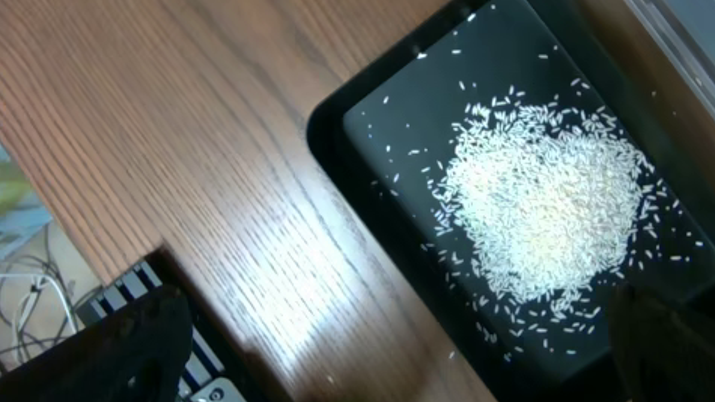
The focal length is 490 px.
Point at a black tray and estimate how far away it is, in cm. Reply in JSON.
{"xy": [506, 38], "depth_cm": 34.2}
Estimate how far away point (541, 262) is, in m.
0.347
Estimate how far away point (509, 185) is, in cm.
34.7
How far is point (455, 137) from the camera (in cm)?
35.0
